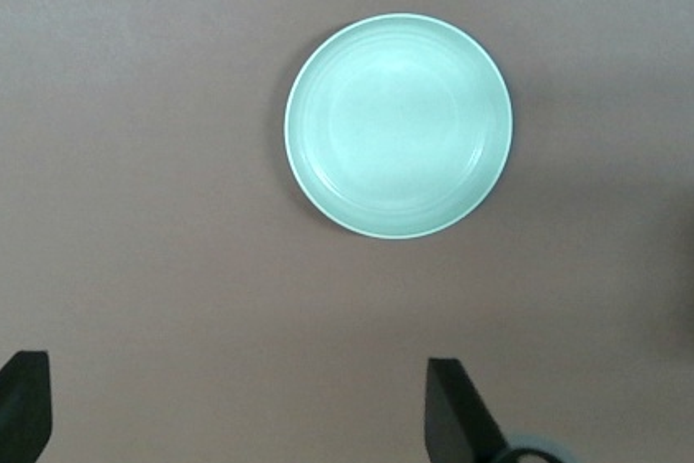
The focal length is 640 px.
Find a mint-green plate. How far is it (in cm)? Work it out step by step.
Position in the image: (399, 107)
Endpoints: (286, 126), (511, 126)
Size in pixels = 511 - 286 = 225 px
Physical size ≈ 18.3 cm
Depth = focal length · physical size / size in pixels = 640 · 18.3 / 225 = 52.1 cm
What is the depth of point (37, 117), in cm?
54.9
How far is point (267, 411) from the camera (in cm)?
57.7
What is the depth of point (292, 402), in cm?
57.5
